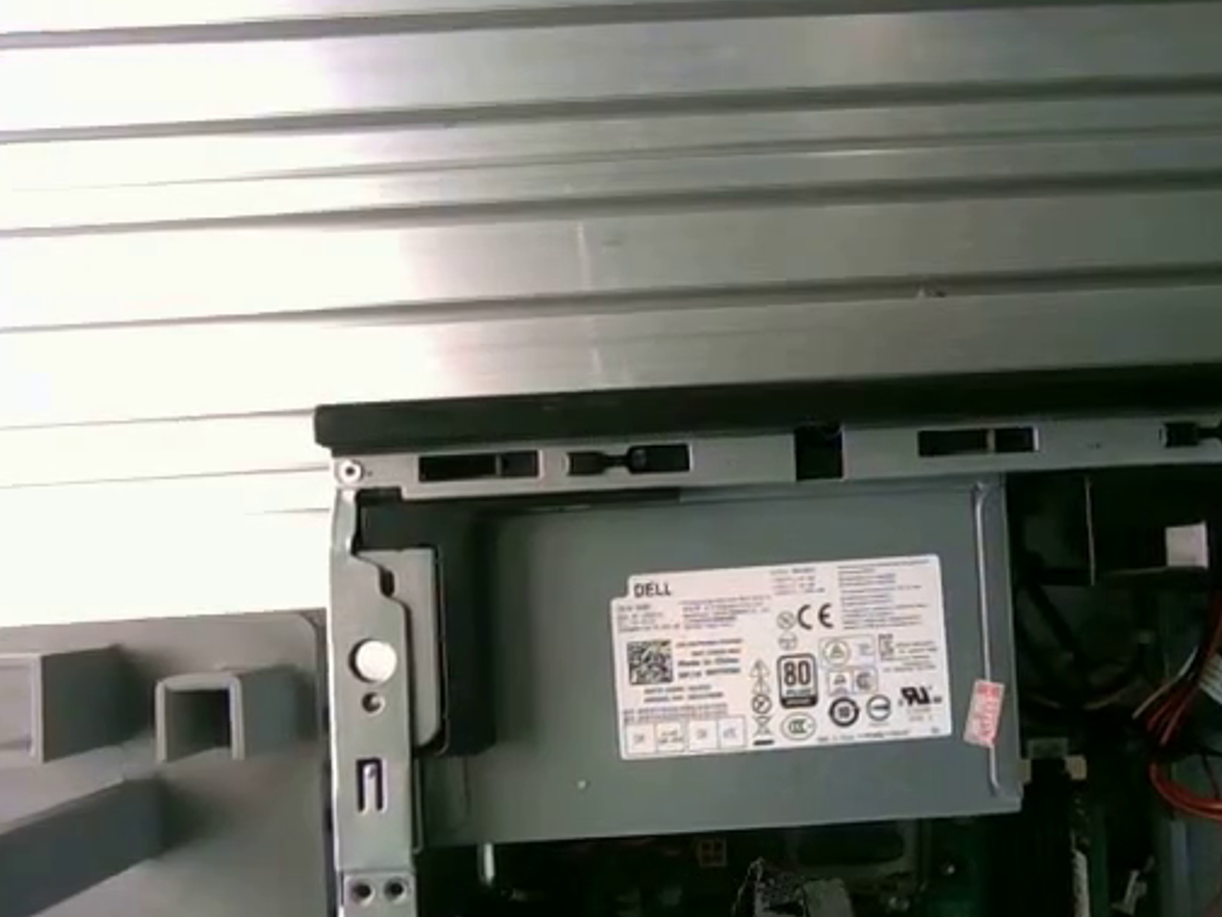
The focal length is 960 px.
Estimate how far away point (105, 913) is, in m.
0.365
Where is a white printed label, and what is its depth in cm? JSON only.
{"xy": [787, 654], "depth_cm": 22.3}
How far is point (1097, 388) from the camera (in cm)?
21.5
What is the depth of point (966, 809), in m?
0.223
